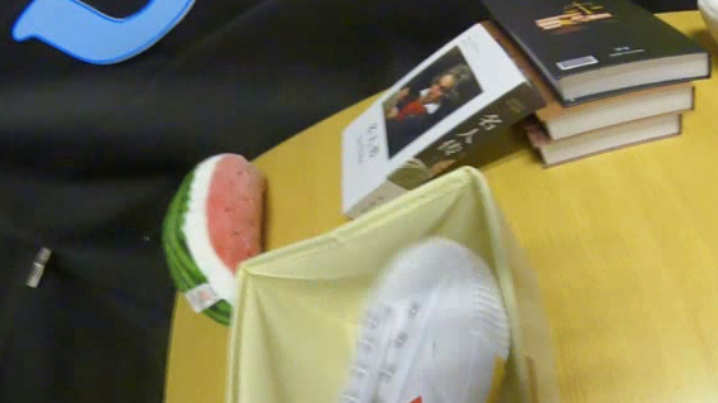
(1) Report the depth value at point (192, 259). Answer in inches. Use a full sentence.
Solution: Point (192, 259) has a depth from the camera of 18.4 inches.
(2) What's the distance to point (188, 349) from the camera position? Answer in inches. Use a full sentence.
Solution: The z-distance from the camera to point (188, 349) is 22.2 inches.
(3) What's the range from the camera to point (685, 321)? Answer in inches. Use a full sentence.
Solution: From the lens, point (685, 321) is about 9.8 inches away.
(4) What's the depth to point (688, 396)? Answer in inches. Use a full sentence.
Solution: Seen from the camera, point (688, 396) lies at a depth of 8.3 inches.
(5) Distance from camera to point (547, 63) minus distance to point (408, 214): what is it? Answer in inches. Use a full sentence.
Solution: Measured from the camera, point (547, 63) sits behind point (408, 214) by 3.7 inches.
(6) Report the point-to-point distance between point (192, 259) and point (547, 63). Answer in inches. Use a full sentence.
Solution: The distance from point (192, 259) to point (547, 63) is 17.7 inches.
